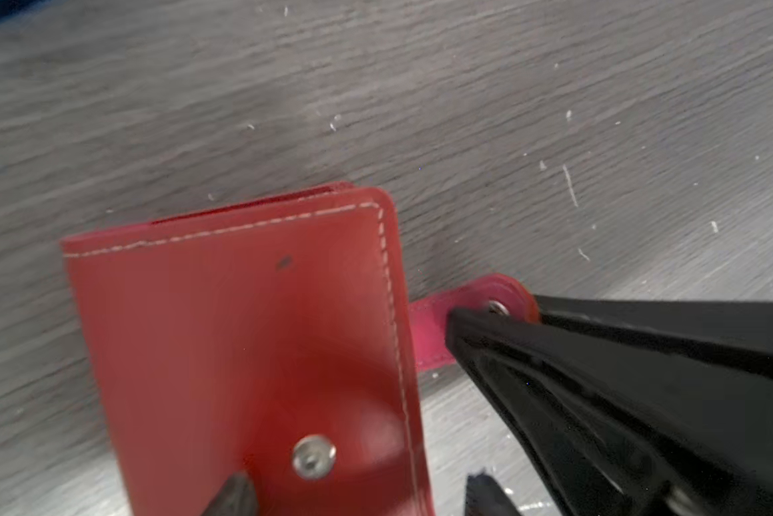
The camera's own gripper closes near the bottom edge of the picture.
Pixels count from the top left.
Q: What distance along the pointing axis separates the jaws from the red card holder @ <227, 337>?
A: About 1.0 cm along the axis.
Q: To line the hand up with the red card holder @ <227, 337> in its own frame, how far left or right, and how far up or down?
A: It's 2.3 cm to the left and 3.5 cm up in the gripper's frame.
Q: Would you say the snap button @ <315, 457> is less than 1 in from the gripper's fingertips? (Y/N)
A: Y
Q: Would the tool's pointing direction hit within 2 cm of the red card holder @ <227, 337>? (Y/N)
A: N
